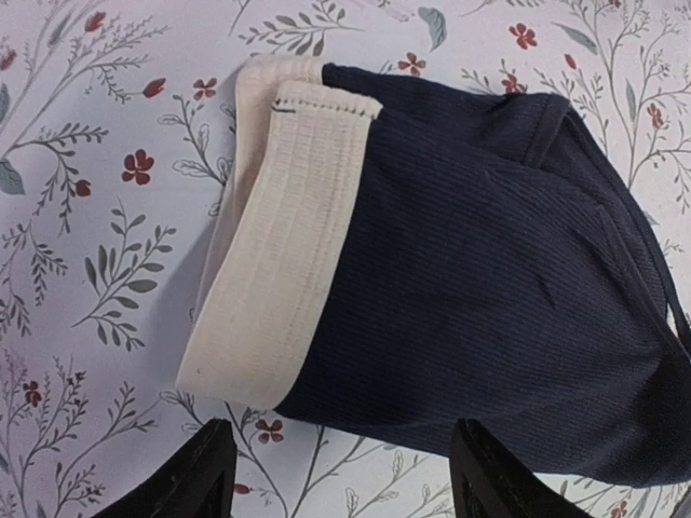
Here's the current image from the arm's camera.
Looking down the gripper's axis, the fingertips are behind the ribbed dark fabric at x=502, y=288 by 3.8 cm.
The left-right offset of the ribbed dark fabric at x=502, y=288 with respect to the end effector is 5.4 cm to the right.
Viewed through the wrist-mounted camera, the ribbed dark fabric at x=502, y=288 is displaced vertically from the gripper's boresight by 2.6 cm up.
